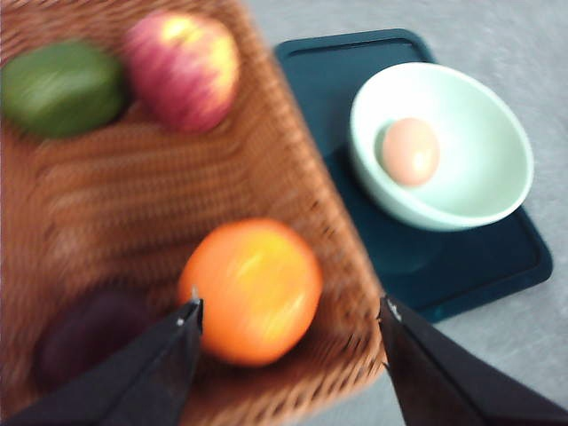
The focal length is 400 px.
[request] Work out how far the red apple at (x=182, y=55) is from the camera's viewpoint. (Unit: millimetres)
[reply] approx. 242mm
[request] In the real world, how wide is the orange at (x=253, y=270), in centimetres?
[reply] approx. 7.2cm
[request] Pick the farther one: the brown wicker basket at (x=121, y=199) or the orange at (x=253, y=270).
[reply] the brown wicker basket
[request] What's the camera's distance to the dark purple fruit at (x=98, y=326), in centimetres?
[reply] approx. 18.1cm
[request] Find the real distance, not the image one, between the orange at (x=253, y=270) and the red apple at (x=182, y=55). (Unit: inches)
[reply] approx. 5.4in
